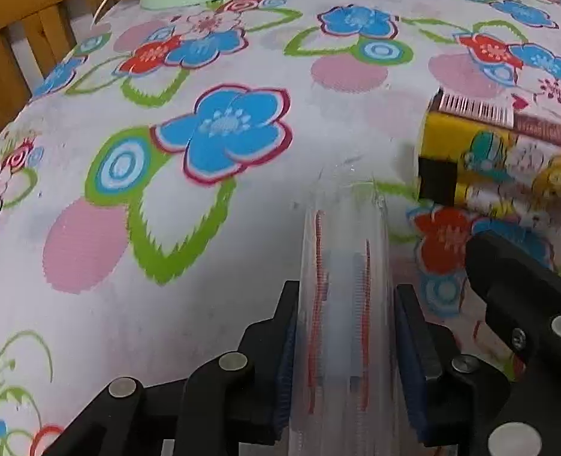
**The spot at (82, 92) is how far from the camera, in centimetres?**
26.6 centimetres.

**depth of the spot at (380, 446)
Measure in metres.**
0.076 metres.

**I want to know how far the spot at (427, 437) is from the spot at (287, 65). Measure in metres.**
0.245 metres.

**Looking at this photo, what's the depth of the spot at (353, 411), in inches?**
3.2 inches.

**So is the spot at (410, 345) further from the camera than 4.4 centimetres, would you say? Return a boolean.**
True

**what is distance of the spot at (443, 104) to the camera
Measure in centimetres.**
12.7 centimetres.

